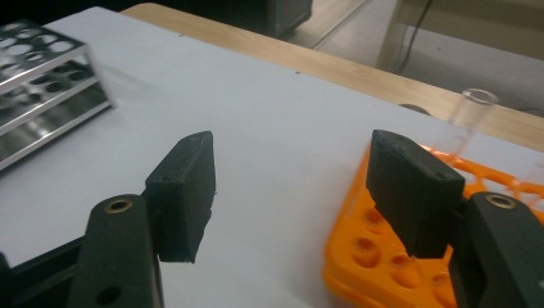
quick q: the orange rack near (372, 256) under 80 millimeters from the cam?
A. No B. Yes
A
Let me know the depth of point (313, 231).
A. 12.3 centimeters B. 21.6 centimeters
B
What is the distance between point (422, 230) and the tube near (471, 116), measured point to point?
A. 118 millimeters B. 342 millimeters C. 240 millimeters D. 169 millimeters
B
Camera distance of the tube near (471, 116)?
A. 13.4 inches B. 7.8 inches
A
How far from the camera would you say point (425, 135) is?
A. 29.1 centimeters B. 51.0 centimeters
A
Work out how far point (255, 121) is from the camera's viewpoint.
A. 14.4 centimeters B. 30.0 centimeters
B
